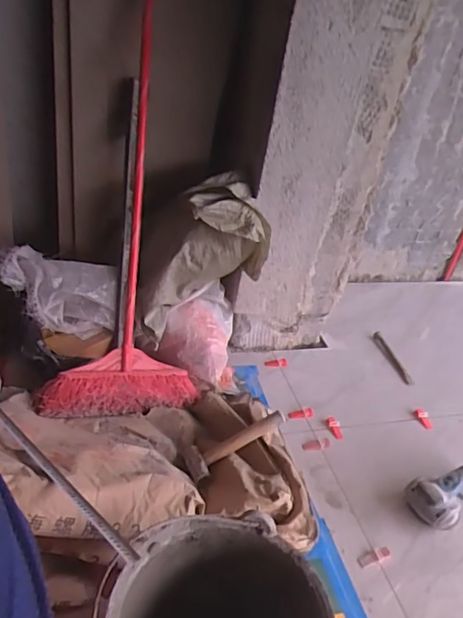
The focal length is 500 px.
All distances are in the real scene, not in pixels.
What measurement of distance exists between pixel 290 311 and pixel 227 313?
20.5cm

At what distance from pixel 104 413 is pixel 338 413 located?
635mm

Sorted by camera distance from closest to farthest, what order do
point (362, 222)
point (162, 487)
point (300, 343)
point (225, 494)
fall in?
1. point (162, 487)
2. point (225, 494)
3. point (362, 222)
4. point (300, 343)

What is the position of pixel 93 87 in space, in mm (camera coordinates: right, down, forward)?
(-338, -539, 1214)

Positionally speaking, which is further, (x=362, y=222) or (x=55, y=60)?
(x=362, y=222)

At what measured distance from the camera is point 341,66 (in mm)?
1147

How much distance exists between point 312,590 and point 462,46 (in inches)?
65.56

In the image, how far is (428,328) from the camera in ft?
5.87

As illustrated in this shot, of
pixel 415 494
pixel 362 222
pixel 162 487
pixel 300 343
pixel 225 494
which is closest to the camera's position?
pixel 162 487

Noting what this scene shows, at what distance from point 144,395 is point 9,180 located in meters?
0.68

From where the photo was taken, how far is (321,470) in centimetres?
121.7

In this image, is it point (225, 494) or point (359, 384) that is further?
point (359, 384)

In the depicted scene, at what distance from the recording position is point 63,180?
4.294 ft

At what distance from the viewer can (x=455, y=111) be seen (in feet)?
5.69

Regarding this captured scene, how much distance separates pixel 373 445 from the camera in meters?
1.32

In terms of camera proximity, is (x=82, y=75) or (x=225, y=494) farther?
(x=82, y=75)

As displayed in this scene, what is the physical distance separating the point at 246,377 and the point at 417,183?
3.302 ft

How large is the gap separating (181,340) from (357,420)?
53.3cm

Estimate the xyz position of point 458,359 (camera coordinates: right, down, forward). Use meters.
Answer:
(0.758, 0.168, 1.669)

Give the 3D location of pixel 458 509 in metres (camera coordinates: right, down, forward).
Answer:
(0.508, 0.450, 1.118)

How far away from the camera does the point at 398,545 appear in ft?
3.53

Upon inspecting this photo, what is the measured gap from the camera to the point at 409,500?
3.746 feet

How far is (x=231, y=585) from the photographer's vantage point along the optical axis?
2.558 feet
